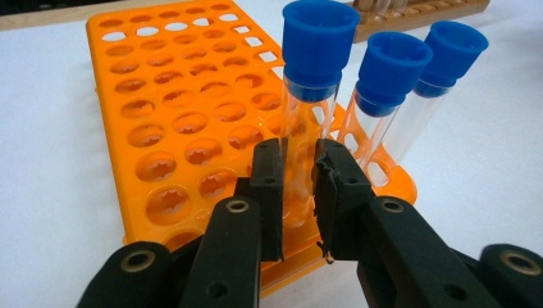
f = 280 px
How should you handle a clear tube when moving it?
Grip it gently and keep it upright, so that it doesn't crack or slip.
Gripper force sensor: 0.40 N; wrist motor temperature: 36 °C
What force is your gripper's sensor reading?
My gripper's force sensor is reading 0.40 N.
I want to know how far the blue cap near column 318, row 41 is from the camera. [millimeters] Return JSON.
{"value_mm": 56}
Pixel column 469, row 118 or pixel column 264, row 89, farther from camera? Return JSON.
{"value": "pixel column 469, row 118"}
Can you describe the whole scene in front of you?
An orange plastic rack with rows of round holes sits on a white surface, with blue-capped clear tubes at its right side. My black gripper fingers reach in from the bottom of the view, around one of the tubes. Part of a brown wooden rack is visible in the background.
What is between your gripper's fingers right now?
A clear test tube with a blue cap is between my gripper's fingers.
